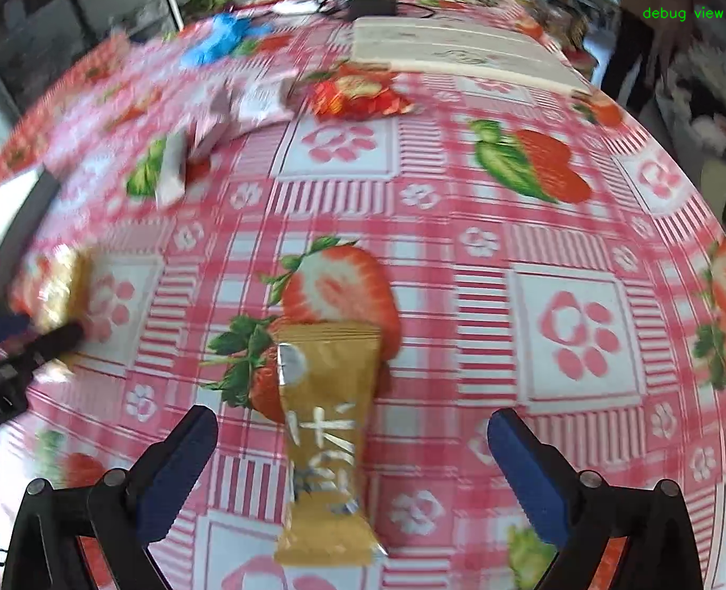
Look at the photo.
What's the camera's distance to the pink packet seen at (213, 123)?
17.6 cm.

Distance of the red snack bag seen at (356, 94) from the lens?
17.0 cm.

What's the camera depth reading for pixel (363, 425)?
10.5 cm.

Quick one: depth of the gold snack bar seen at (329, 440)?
9.9 cm.

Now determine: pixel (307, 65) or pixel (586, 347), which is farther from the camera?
Pixel (307, 65).

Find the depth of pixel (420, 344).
13.0 cm.

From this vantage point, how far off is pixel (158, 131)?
22.3 cm.

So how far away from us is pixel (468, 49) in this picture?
25.3 cm.

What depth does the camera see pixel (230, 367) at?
12.7 cm.

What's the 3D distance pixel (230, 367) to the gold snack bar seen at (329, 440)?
5.6 cm.

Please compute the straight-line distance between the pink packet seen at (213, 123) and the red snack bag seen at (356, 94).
9.3 cm.

